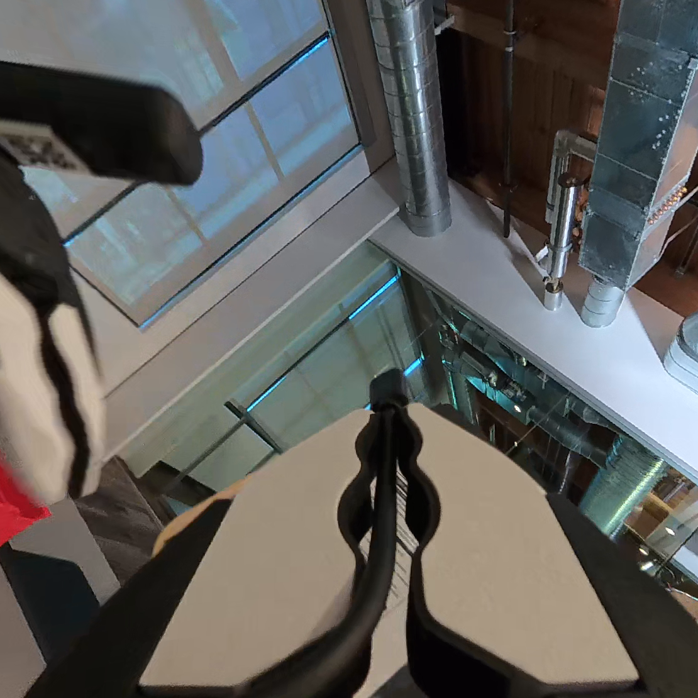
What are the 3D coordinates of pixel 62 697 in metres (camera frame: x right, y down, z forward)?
(-0.035, 0.043, 0.059)

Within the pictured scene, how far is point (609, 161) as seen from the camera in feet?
7.228

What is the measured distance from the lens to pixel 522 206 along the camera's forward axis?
376.8cm

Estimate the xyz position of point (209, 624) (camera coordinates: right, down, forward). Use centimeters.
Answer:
(-2.0, 3.9, 6.8)

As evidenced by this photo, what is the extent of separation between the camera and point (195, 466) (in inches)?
165.75

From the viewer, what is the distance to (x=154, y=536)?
3005 mm

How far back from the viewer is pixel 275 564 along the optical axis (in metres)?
0.078

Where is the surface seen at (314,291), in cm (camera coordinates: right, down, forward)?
(-23.1, -38.4, 399.8)

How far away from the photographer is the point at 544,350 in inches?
120.44

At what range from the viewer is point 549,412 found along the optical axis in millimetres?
4294

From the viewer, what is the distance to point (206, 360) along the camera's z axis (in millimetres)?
3600

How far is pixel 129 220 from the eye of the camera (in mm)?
3257
